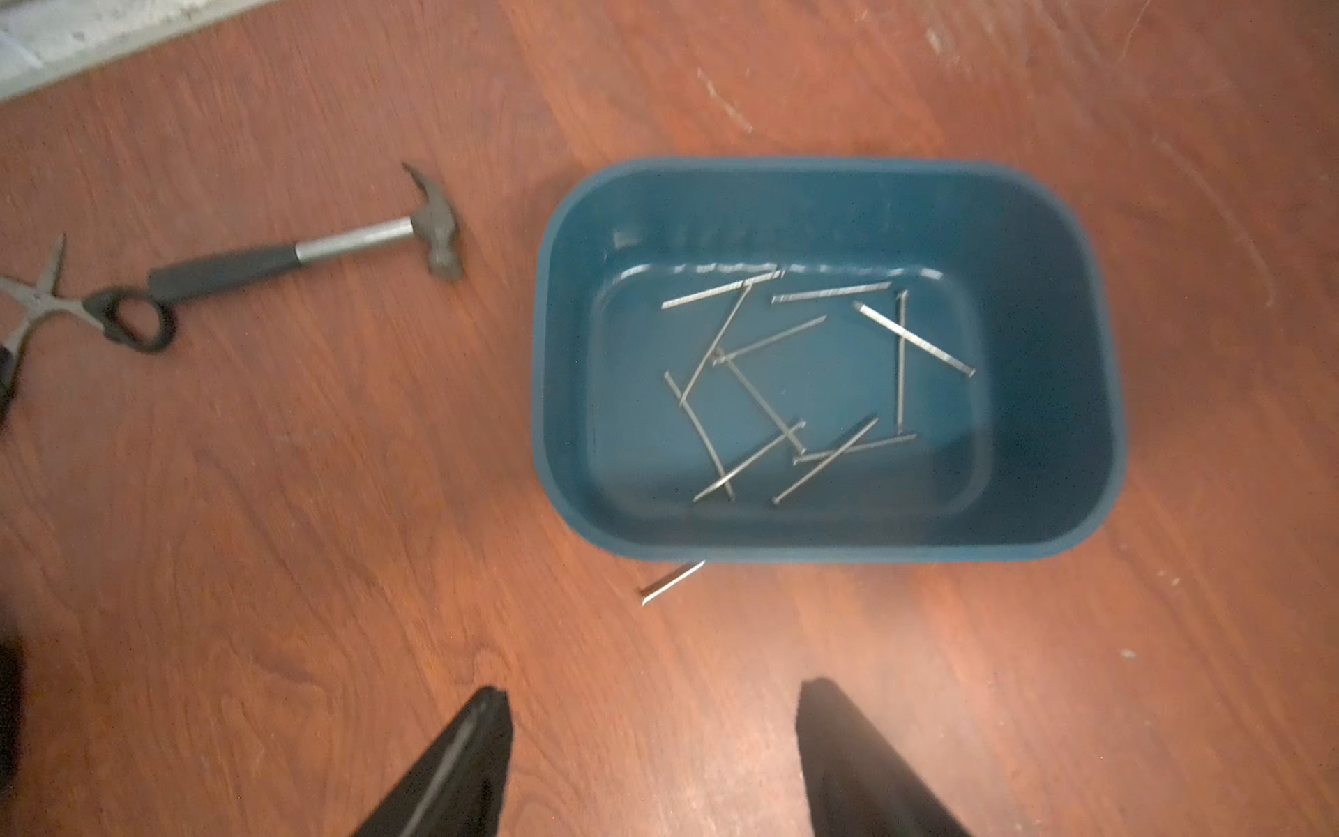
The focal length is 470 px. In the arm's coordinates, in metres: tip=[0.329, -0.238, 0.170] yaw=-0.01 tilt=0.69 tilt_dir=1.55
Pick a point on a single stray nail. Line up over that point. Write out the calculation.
Single stray nail: at (673, 580)
Where the gripper would land: (659, 596)
Error right in the picture ≈ 0.007 m
Error up in the picture ≈ 0.007 m
Picture right, in the arm's axes = (cos(yaw), sin(yaw)) = (cos(-0.01), sin(-0.01)) = (1.000, -0.010)
Picture up, in the arm's axes = (-sin(yaw), cos(yaw)) = (0.010, 1.000)
Move = error right × picture right + error up × picture up = 0.007 × (1.000, -0.010) + 0.007 × (0.010, 1.000) = (0.007, 0.007) m
Target = tip + move = (0.329, -0.238) + (0.007, 0.007) = (0.336, -0.231) m
Length of the move = √(0.007² + 0.007²) = 0.010 m
Lined up to begin with (within 0.02 m)? 0.010 < 0.02, so yes
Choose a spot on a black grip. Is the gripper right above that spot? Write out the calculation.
Black grip: at (291, 253)
Where the gripper would land: (659, 596)
Error right in the picture ≈ -0.207 m
Error up in the picture ≈ 0.174 m
Picture right, in the arm's axes = (cos(yaw), sin(yaw)) = (cos(-0.01), sin(-0.01)) = (1.000, -0.010)
Picture up, in the arm's axes = (-sin(yaw), cos(yaw)) = (0.010, 1.000)
Move = error right × picture right + error up × picture up = -0.207 × (1.000, -0.010) + 0.174 × (0.010, 1.000) = (-0.205, 0.176) m
Target = tip + move = (0.329, -0.238) + (-0.205, 0.176) = (0.124, -0.062) m
Length of the move = √((-0.205)² + 0.176²) = 0.270 m
Lined up (within 0.02 m)? 0.270 ≥ 0.02, so no
